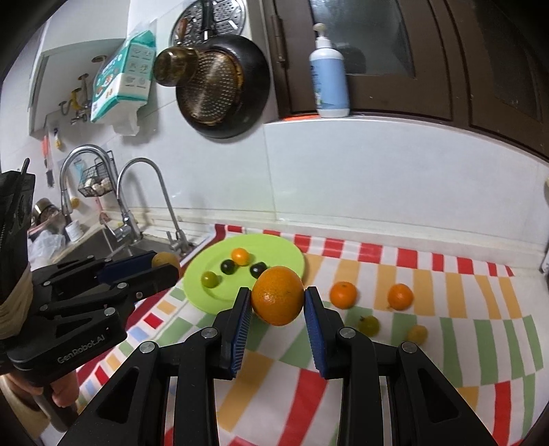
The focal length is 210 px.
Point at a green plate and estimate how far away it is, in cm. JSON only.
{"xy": [275, 250], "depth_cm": 41.0}
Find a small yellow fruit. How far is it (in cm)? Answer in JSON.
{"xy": [417, 333], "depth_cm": 19.9}
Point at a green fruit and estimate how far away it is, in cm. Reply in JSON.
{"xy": [368, 324], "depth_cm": 23.1}
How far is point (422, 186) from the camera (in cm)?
29.9
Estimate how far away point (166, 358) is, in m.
0.064
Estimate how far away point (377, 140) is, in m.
0.294
